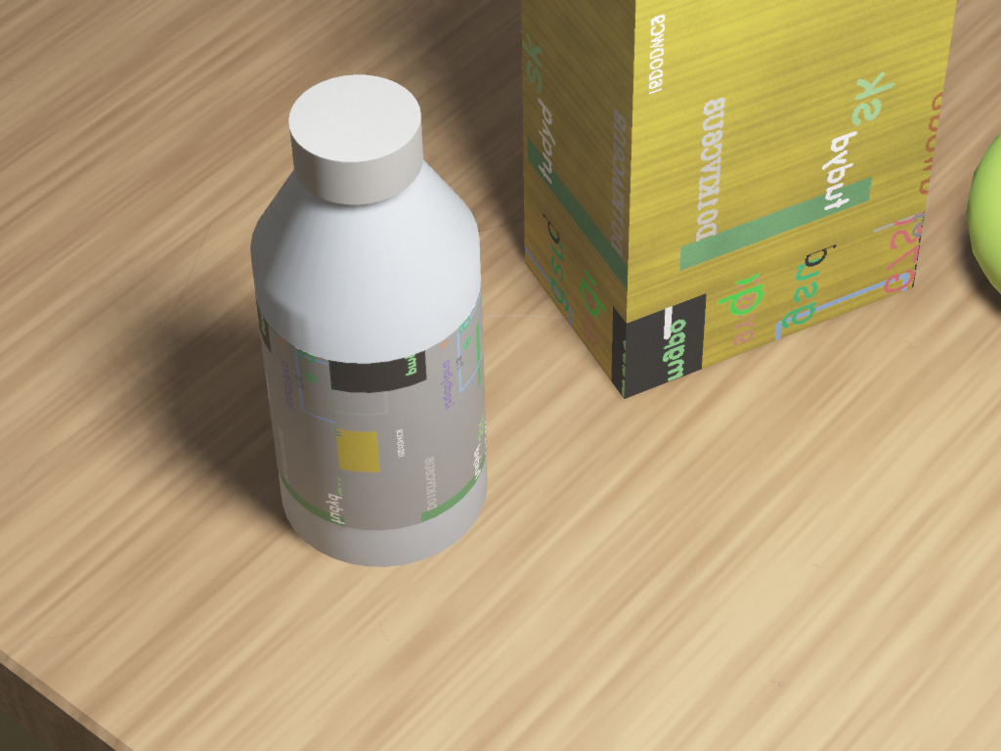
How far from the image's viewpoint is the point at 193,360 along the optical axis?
2.235 feet

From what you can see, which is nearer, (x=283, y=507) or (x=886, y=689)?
(x=886, y=689)

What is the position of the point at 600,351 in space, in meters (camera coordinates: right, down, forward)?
(0.028, -0.007, 0.671)

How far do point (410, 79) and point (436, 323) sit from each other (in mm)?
206

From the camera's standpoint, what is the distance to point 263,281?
574 mm

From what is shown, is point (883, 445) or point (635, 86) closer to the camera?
point (635, 86)

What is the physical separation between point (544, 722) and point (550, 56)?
0.557 feet

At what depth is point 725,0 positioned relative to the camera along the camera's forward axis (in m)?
0.581

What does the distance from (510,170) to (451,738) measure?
20.5 cm

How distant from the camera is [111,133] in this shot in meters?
0.747

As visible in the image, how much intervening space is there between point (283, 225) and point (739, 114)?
0.400 feet

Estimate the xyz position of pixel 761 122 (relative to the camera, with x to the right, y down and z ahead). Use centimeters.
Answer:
(6.6, -6.4, 61.7)

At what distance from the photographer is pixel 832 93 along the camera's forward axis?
62.2 centimetres

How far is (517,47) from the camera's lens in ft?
2.532

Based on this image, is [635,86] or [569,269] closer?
[635,86]

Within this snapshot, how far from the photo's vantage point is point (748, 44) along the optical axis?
59.5 centimetres

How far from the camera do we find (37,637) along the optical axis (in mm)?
617

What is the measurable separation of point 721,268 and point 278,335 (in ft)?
0.434

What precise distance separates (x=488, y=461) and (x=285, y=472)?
0.060m

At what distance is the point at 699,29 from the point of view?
0.583m

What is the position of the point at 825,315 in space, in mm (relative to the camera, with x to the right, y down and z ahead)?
(91, -17, 684)
